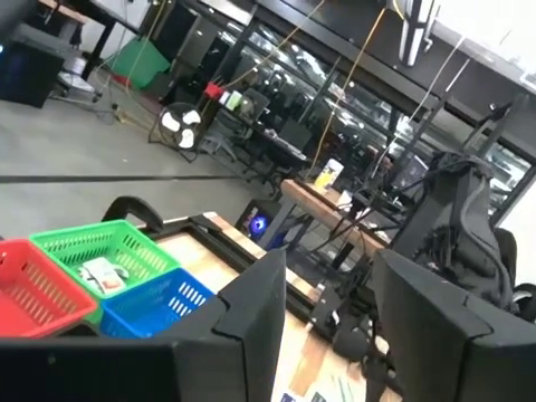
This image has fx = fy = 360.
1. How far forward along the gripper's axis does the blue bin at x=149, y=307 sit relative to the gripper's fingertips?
around 0.29 m
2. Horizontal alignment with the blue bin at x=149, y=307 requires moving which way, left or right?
left
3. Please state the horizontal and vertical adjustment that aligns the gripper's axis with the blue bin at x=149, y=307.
left 0.20 m; down 0.23 m
